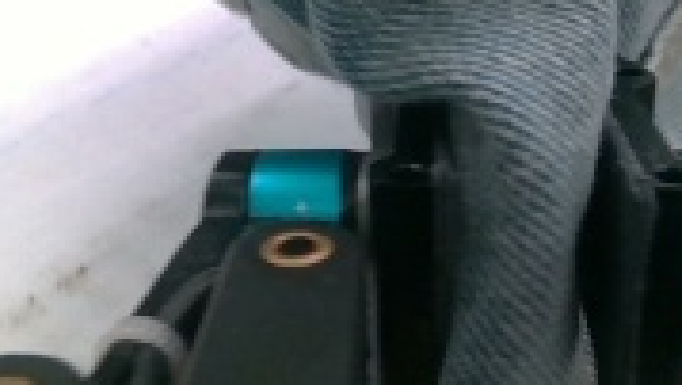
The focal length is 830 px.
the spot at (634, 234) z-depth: 8 centimetres.
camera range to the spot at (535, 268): 8 centimetres.
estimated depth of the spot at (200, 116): 21 centimetres.
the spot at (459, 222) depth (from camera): 8 centimetres.
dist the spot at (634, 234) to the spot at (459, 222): 2 centimetres.
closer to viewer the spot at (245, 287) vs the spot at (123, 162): The spot at (245, 287).
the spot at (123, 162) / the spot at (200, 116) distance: 2 centimetres.
